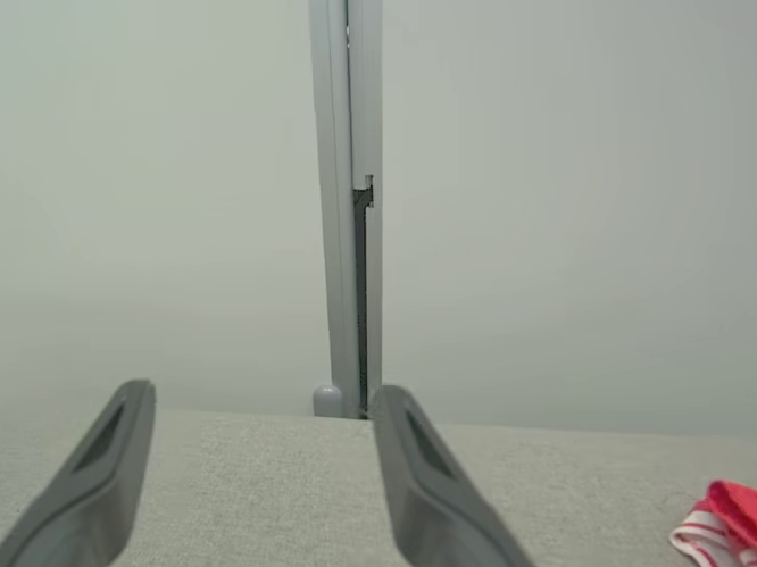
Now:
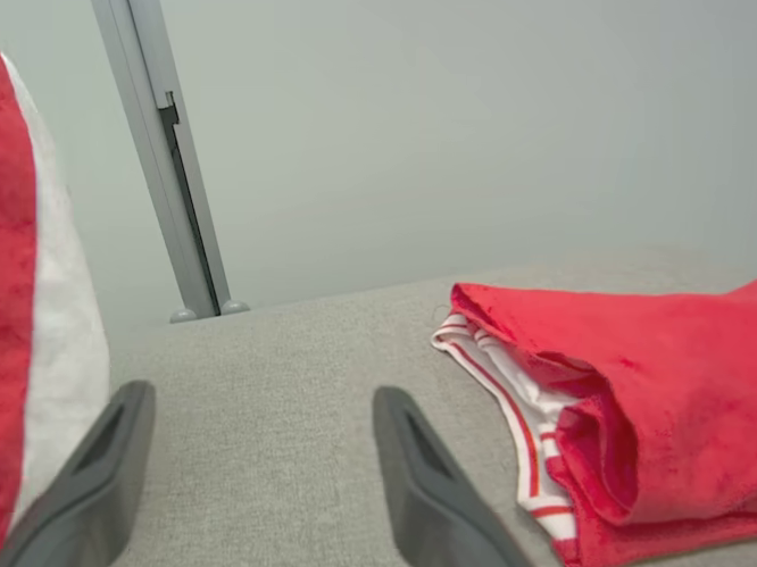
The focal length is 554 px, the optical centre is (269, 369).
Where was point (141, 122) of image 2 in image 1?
[334, 198]
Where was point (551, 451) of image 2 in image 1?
out of view
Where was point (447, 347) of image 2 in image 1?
[692, 551]
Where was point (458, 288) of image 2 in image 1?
[720, 486]
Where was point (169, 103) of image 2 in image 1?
[367, 186]
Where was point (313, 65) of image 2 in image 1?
[527, 170]
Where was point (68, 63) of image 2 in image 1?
[277, 135]
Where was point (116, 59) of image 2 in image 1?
[324, 138]
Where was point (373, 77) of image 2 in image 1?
[591, 191]
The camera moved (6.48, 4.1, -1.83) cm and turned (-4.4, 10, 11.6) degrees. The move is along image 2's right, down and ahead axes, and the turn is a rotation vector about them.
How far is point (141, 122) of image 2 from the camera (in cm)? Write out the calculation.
In image 1: (334, 198)
Lens distortion: small
Without the rotation = (334, 198) rotated by (4.4, -10, -11.6) degrees = (197, 150)
Parallax in x = 197 - 141 = 56 px
Pixels from centre = 197 - 269 = -72 px
Depth = (focal length * move right - pixels from centre * move ahead) / parallax = (554 * 6.48 - (-72) * (-1.83)) / 56 = (3589.92 - 131.76) / 56 = 3458.16 / 56 = 61.8 cm
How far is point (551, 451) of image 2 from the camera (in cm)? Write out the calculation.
In image 1: out of view, so can't triangulate
Depth by eye ~ 21.4 cm
